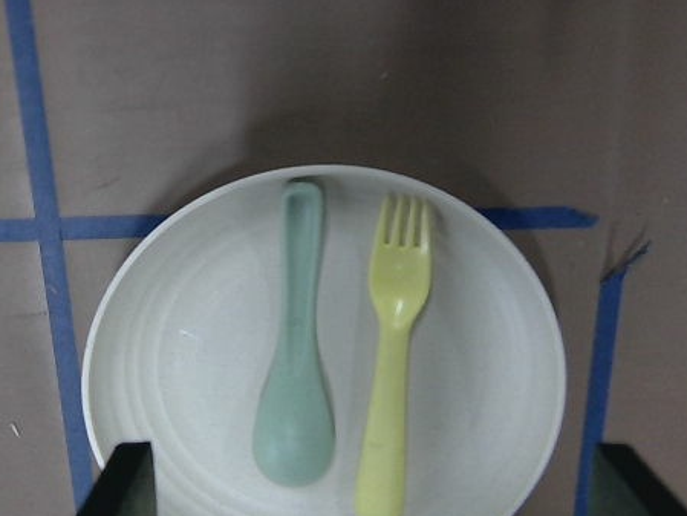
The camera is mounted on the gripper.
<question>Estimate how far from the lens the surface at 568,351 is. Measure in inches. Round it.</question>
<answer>13 inches.</answer>
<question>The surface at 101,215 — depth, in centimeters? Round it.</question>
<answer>30 centimeters.</answer>
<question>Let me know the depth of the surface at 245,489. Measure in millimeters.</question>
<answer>349 millimeters.</answer>
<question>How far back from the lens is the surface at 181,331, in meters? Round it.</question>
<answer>0.31 meters.</answer>
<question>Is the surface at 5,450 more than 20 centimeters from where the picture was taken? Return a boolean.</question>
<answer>True</answer>
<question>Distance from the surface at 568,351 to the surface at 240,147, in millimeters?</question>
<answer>176 millimeters.</answer>
